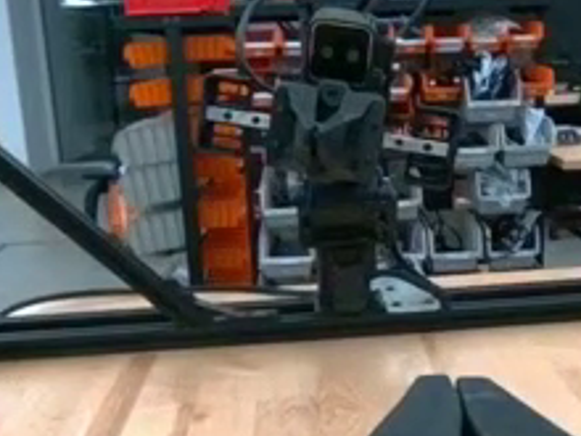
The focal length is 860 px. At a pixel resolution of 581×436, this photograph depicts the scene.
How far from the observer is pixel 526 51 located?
2284 mm

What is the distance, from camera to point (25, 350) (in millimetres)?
770

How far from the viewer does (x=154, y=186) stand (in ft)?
9.23

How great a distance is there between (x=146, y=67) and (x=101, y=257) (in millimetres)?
2078

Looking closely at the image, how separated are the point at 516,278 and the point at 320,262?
0.23m

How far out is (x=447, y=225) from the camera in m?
2.46

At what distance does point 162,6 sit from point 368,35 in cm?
215.7

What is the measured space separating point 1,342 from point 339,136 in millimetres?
388

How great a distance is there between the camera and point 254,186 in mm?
2730

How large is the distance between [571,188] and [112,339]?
2138mm

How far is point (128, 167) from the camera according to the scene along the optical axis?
2851 millimetres

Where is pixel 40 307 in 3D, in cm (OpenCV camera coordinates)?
(-25.1, 9.3, 88.7)

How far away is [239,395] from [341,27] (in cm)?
28.4

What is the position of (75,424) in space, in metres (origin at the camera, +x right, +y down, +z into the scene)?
(-0.154, 0.149, 0.622)

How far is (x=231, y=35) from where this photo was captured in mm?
2647

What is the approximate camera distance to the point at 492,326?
0.76 meters

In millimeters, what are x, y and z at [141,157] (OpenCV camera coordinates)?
(-472, -191, 2810)

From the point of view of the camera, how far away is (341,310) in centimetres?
76.8
